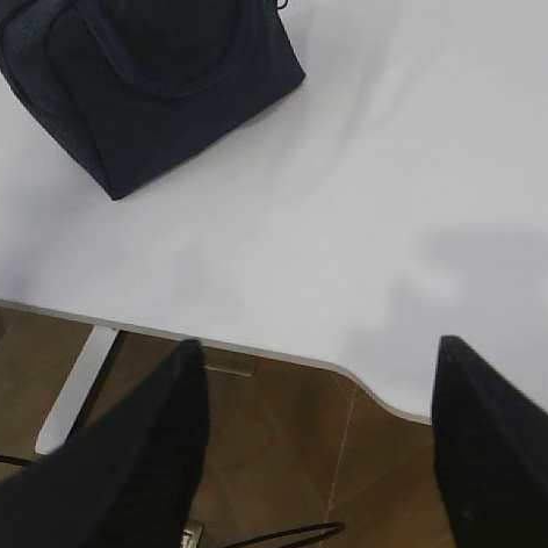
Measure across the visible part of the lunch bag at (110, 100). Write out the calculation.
Actual span ~ 23.0 cm
Opposite edges: (19, 100), (279, 100)
Span in pixels = 279 - 19 = 260 px
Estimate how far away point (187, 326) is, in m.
0.456
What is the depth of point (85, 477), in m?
0.073
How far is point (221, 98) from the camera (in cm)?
51.4
